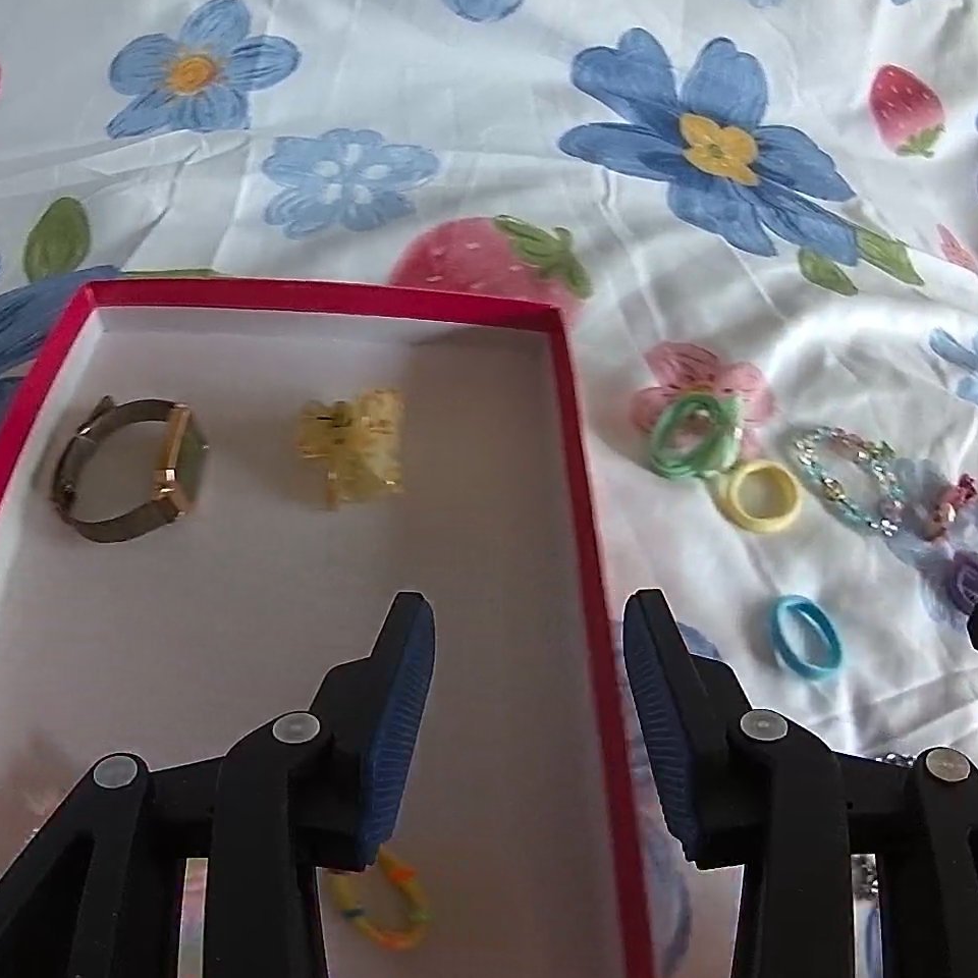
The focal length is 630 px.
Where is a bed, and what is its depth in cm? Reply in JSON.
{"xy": [417, 89], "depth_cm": 41.4}
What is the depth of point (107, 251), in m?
0.291
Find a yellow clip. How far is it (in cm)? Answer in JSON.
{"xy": [356, 450], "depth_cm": 20.3}
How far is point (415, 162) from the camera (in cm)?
37.7
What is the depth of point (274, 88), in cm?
36.8
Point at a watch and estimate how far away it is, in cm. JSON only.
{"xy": [137, 471], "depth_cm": 19.9}
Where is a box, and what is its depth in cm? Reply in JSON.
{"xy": [9, 527], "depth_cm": 16.7}
